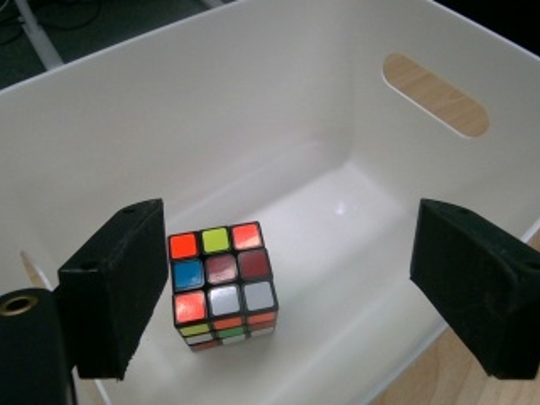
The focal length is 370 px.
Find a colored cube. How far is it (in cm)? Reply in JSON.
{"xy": [225, 299], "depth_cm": 19.7}
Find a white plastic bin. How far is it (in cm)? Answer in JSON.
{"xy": [237, 115], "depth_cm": 26.5}
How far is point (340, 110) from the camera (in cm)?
30.6
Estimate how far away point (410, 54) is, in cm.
23.9
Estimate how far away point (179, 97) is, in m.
0.222
